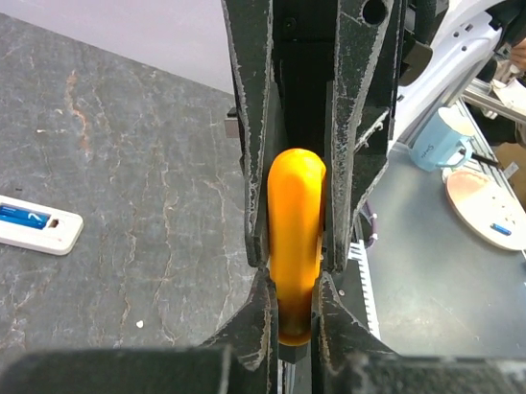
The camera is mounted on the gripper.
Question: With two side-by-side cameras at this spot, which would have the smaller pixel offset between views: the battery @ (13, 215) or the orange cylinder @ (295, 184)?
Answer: the battery

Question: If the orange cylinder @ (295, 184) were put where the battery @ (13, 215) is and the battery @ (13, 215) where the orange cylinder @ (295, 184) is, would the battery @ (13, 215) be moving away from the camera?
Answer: no

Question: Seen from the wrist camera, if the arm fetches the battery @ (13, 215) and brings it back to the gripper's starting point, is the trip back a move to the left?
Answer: no

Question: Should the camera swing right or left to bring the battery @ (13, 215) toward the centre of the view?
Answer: left

